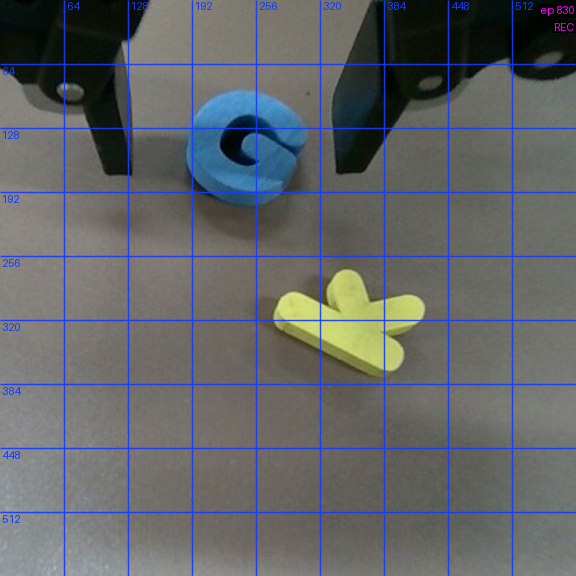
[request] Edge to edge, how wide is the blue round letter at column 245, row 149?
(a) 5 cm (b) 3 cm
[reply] (b) 3 cm
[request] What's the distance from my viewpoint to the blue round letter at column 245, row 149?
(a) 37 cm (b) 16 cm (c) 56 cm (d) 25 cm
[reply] (b) 16 cm
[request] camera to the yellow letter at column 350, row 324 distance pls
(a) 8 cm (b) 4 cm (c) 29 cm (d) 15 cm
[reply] (d) 15 cm
